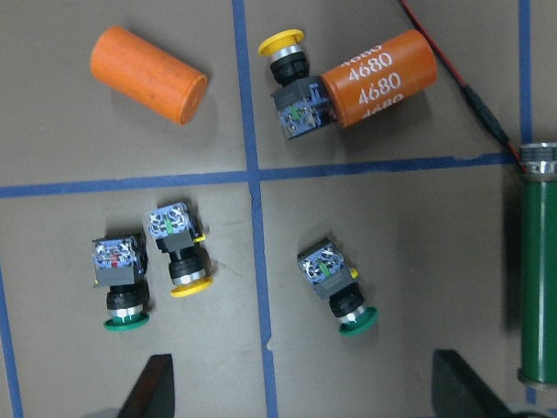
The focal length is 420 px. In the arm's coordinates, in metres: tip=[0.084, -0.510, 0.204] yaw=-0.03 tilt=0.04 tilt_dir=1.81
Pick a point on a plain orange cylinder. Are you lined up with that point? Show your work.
Plain orange cylinder: at (130, 65)
Going straight down, the gripper lands at: (284, 255)
Gap right in the image ≈ -0.117 m
Gap up in the image ≈ 0.157 m
Image right, in the arm's axes = (cos(yaw), sin(yaw)) = (cos(-0.03), sin(-0.03)) = (1.000, -0.030)
Image up, in the arm's axes = (-sin(yaw), cos(yaw)) = (0.030, 1.000)
Move = gap right × image right + gap up × image up = -0.117 × (1.000, -0.030) + 0.157 × (0.030, 1.000) = (-0.112, 0.161) m
Target = tip + move = (0.084, -0.510) + (-0.112, 0.161) = (-0.028, -0.349) m
Distance to move = √((-0.112)² + 0.161²) = 0.196 m
Lined up (within 0.02 m)? 0.196 ≥ 0.02, so no
